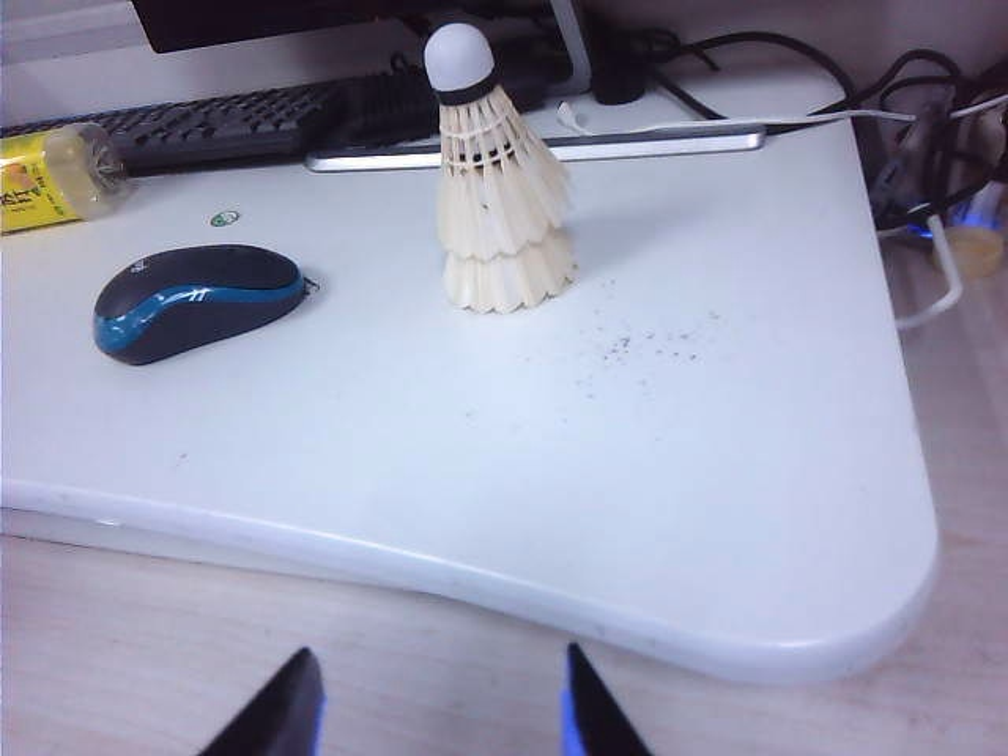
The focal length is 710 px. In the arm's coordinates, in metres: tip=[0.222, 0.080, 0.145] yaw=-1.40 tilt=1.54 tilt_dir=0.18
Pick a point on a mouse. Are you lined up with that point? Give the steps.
Mouse: at (180, 300)
Going straight down, the gripper lands: below the picture
Error right in the picture ~ -0.158 m
Error up in the picture ~ 0.228 m
Picture right, in the arm's axes = (cos(yaw), sin(yaw)) = (cos(-1.40), sin(-1.40)) = (0.170, -0.985)
Picture up, in the arm's axes = (-sin(yaw), cos(yaw)) = (0.985, 0.170)
Move = error right * picture right + error up * picture up = -0.158 * (0.170, -0.985) + 0.228 * (0.985, 0.170) = (0.198, 0.194) m
Target = tip + move = (0.222, 0.080) + (0.198, 0.194) = (0.420, 0.274) m
Length of the move = sqrt(0.198**2 + 0.194**2) = 0.277 m
Lined up (within 0.02 m)? 0.277 >= 0.02, so no
